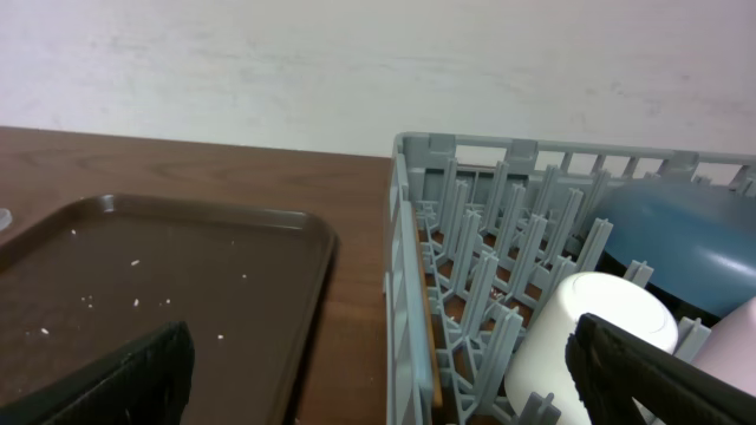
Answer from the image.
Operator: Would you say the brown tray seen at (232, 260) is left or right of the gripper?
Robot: left
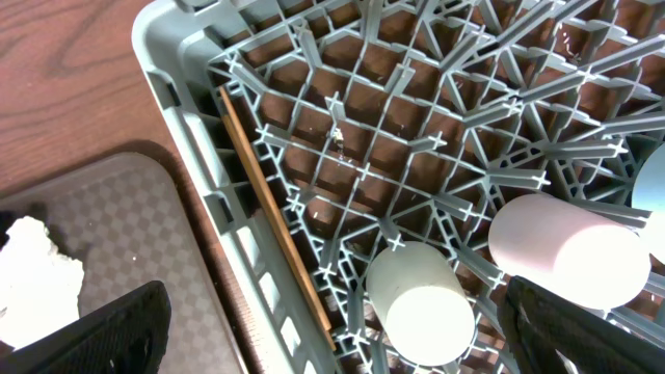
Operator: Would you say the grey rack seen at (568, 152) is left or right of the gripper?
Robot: right
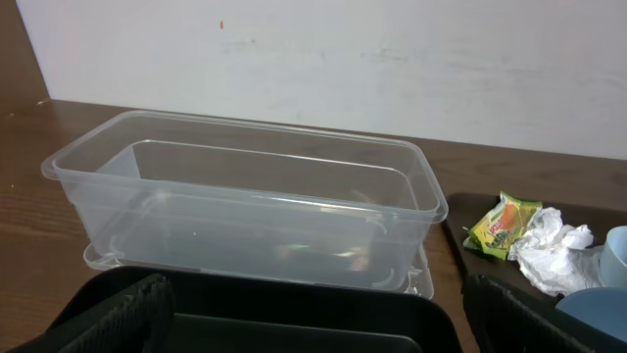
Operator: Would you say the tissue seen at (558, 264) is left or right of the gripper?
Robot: right
